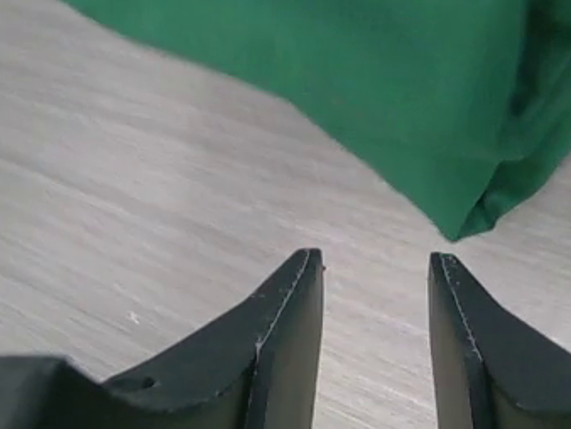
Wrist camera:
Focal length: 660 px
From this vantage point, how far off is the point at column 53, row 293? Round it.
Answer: 38 cm
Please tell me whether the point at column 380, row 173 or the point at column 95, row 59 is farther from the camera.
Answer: The point at column 95, row 59
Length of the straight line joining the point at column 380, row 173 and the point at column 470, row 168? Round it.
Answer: 4 cm
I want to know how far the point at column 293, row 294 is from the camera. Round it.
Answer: 11 cm
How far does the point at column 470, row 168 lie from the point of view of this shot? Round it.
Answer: 20 cm
